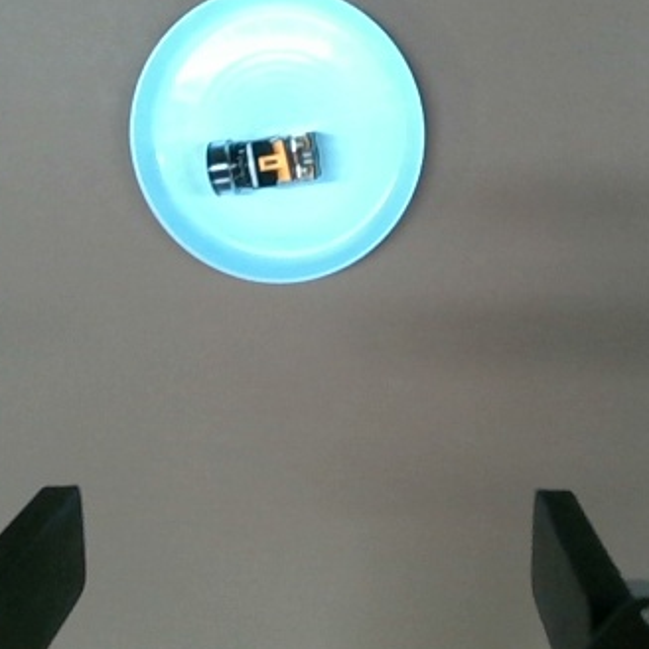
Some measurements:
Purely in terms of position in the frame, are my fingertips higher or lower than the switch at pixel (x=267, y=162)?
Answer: lower
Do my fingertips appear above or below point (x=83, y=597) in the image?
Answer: above
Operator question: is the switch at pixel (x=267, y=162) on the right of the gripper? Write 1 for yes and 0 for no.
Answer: 0
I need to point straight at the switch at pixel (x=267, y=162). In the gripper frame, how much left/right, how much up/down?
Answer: left: 4.4 centimeters, up: 8.4 centimeters
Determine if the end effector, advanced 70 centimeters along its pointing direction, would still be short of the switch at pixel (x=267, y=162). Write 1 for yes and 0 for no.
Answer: 0
